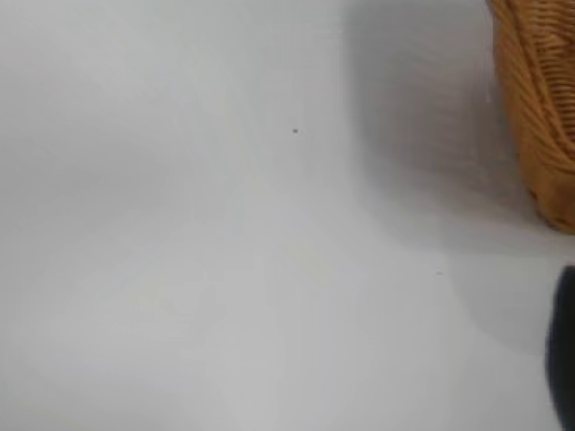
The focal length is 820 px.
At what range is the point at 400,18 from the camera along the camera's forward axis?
552 millimetres

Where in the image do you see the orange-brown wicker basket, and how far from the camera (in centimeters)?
(520, 37), 43.5 centimeters

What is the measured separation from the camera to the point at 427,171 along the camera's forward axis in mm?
470

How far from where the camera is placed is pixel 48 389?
376 mm

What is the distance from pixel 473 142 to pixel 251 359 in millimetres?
193

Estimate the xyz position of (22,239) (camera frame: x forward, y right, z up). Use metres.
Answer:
(0.419, -0.136, -0.012)

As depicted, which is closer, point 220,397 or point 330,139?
point 220,397

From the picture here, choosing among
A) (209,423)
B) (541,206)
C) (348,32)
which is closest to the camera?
(209,423)

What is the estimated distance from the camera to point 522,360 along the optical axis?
0.41 meters

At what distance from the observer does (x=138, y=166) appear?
0.45 m

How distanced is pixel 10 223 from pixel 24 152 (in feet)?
0.16

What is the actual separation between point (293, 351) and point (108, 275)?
10.0 centimetres

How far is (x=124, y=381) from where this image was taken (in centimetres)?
38.2

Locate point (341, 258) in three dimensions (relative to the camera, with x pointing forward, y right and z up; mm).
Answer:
(431, 29, -22)

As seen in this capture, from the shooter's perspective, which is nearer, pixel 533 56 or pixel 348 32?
pixel 533 56

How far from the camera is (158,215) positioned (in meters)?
0.43

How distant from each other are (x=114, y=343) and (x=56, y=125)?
14.5cm

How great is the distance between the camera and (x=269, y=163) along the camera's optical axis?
0.46 meters
